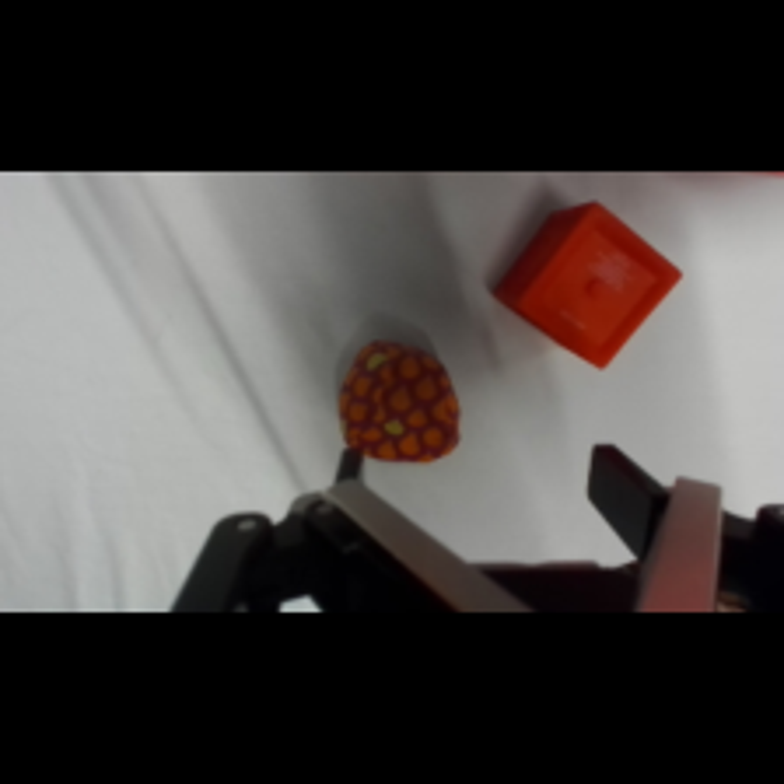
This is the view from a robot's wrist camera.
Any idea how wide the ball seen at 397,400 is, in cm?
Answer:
6.0
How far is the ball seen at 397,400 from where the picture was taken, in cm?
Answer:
21.7
